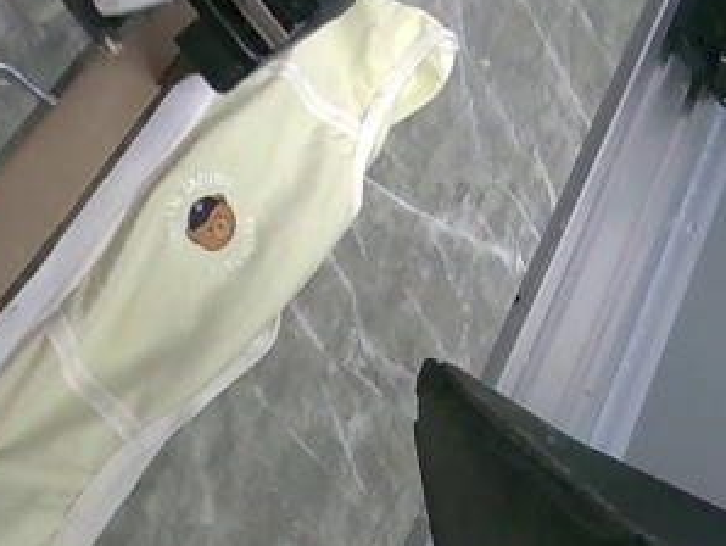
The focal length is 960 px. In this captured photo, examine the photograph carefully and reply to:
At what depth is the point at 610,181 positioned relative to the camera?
533 mm

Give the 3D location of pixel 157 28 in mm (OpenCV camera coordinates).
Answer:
(-82, -98, 372)

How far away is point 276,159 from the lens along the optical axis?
402 millimetres

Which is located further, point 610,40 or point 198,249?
point 610,40

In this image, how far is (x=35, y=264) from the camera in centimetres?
34.2

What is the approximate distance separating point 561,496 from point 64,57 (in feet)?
1.028

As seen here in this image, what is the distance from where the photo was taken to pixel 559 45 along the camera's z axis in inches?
20.54

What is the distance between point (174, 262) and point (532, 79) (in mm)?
231

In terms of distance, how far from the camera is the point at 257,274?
1.269ft

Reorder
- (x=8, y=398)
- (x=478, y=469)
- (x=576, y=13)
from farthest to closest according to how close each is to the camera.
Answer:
(x=576, y=13) > (x=8, y=398) > (x=478, y=469)

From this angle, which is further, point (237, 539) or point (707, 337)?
point (707, 337)

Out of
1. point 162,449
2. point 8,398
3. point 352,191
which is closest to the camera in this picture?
point 8,398

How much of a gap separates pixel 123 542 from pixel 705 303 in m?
0.358

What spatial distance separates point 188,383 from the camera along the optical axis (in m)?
0.365

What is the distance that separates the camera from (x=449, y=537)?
13.3 cm

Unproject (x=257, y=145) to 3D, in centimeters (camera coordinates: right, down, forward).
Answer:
(-4.5, -5.3, 39.7)

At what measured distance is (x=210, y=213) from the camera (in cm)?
37.7

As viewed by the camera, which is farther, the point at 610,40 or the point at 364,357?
the point at 610,40

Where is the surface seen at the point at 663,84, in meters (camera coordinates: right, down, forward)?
(0.165, -0.106, 0.566)

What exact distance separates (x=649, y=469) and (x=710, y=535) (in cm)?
45.8

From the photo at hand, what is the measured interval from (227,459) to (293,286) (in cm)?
7.5

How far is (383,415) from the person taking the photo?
0.431 m

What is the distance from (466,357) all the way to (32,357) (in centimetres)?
20.9
